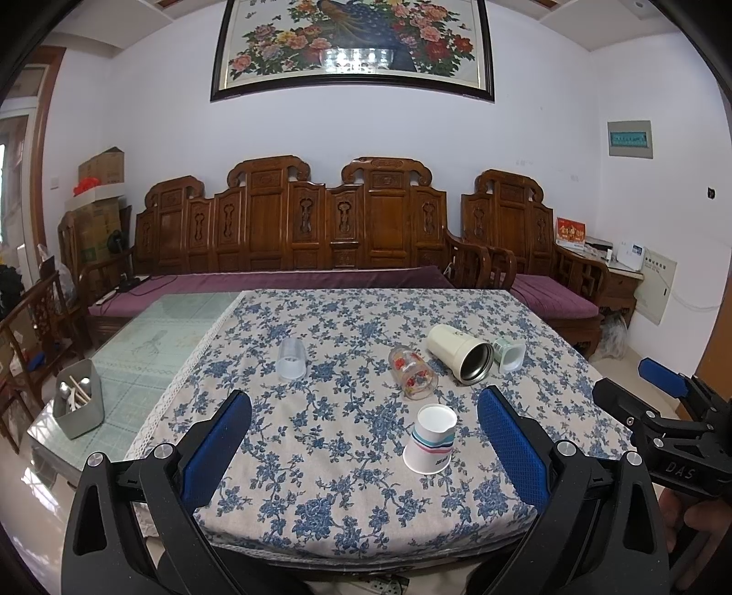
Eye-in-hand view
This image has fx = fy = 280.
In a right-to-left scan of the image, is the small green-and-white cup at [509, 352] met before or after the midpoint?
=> Before
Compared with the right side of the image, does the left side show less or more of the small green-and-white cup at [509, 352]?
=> Less
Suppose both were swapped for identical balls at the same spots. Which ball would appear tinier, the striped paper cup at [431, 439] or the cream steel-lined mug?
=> The cream steel-lined mug
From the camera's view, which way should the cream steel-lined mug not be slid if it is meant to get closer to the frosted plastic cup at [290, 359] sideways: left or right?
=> Right
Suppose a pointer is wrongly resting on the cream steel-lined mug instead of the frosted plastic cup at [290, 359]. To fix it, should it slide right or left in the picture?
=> Left
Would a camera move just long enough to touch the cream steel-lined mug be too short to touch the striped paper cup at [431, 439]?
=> No
